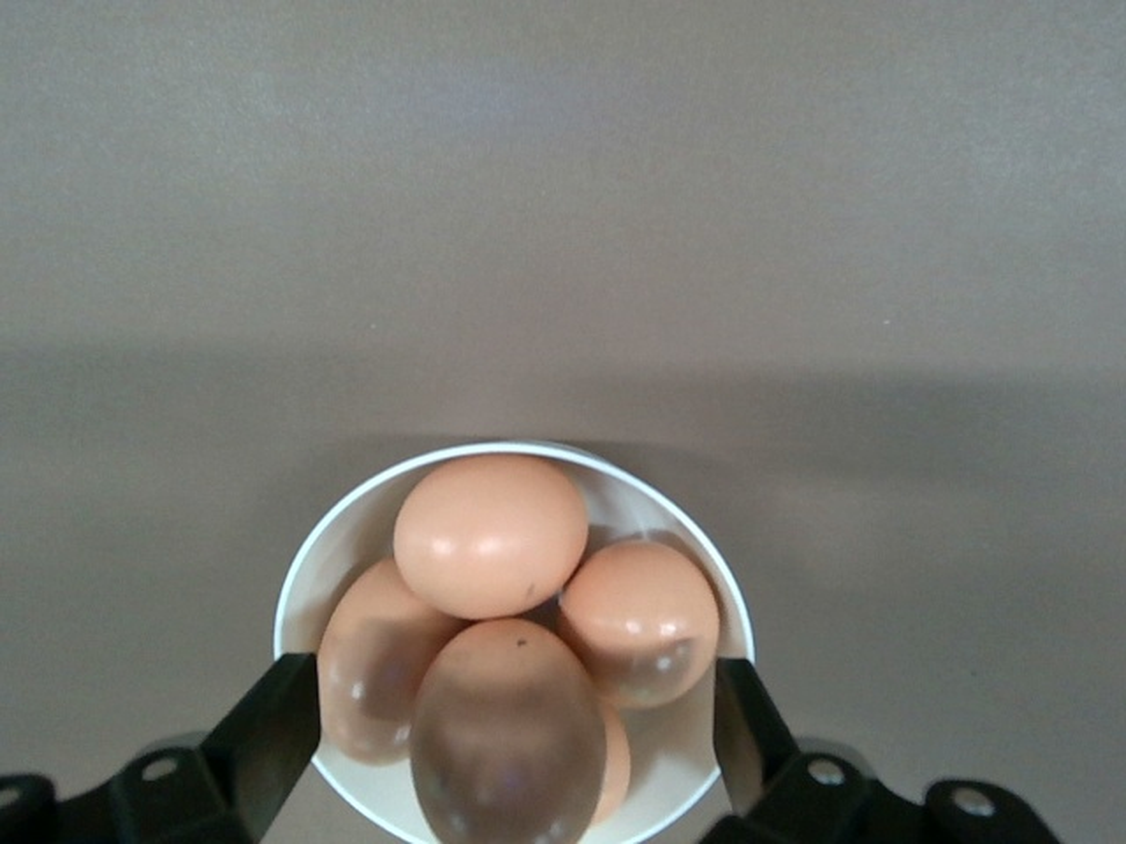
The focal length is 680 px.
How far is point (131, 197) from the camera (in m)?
0.188
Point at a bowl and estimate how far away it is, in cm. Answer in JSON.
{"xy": [335, 545], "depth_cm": 17.3}
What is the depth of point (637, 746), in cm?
18.9
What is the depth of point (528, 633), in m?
0.158
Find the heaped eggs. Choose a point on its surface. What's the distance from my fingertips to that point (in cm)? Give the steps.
Where the fingertips would meet: at (522, 672), depth ≈ 16.4 cm
Heaped eggs: at (509, 660), depth ≈ 15.1 cm
Ahead = object depth − fingertip depth = 15.1 − 16.4 = -1.3 cm
Right of the fingertips ≈ -0.2 cm
Down from the fingertips ≈ -0.7 cm
Total distance = √(ahead² + right² + down²) = √((-1.3)² + (-0.2)² + (-0.7)²) = 1.5 cm
